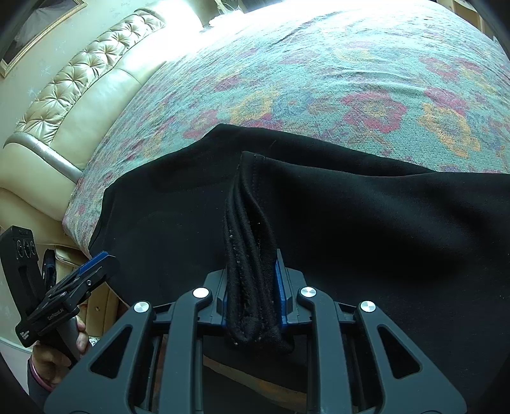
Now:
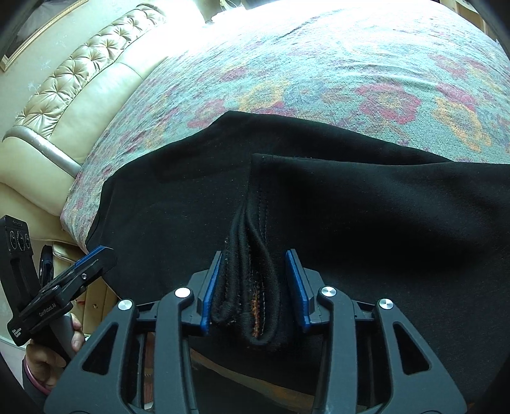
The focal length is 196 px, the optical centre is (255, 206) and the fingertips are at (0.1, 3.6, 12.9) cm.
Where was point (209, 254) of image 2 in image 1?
[203, 260]
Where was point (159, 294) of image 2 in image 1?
[160, 296]
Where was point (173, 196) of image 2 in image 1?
[170, 205]
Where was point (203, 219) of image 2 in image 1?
[196, 227]
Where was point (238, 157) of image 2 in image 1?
[227, 170]
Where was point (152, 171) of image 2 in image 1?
[150, 181]
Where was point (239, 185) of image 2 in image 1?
[228, 196]
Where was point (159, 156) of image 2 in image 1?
[157, 167]
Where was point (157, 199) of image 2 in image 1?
[155, 208]
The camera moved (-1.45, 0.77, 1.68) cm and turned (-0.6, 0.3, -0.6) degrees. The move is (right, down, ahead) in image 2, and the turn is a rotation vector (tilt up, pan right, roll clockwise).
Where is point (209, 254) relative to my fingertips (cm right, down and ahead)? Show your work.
Match in image 1: (203, 260)
Lens distortion: too large to triangulate
Estimated depth ≈ 15.7 cm
Right of the camera ≈ -3.8 cm
Down from the camera ≈ 4.0 cm
From the fingertips = (right, down, depth) - fingertips = (-3.8, 4.0, 15.7) - (0.1, 3.6, 12.9) = (-3.9, 0.4, 2.8) cm
Would the fingertips close on that exact spot? no
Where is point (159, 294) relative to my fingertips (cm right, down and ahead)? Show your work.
Match in image 1: (160, 296)
Lens distortion: too large to triangulate
Estimated depth ≈ 15.5 cm
Right of the camera ≈ -9.0 cm
Down from the camera ≈ 8.2 cm
From the fingertips = (right, down, depth) - fingertips = (-9.0, 8.2, 15.5) - (0.1, 3.6, 12.9) = (-9.1, 4.6, 2.6) cm
Would the fingertips close on that exact spot? no
